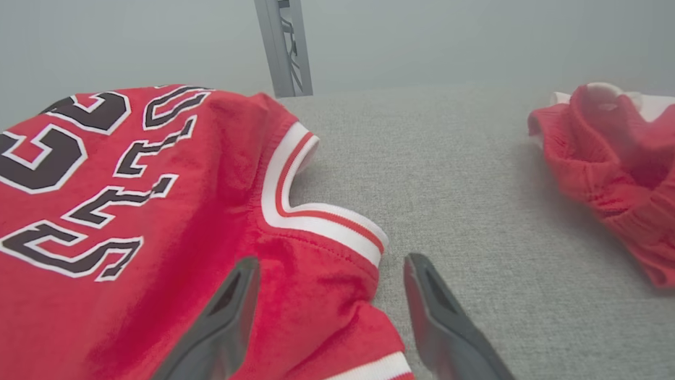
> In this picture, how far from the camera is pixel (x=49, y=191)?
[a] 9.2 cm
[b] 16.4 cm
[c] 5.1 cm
b
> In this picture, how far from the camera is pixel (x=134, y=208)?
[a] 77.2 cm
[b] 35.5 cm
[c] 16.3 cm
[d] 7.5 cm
c
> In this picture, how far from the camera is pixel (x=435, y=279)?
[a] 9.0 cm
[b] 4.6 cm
a
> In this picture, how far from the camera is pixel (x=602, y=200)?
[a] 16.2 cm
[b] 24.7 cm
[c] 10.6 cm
a
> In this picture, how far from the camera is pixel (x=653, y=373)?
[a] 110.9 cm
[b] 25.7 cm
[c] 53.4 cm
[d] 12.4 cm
d
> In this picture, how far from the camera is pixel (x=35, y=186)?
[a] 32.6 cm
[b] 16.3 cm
b
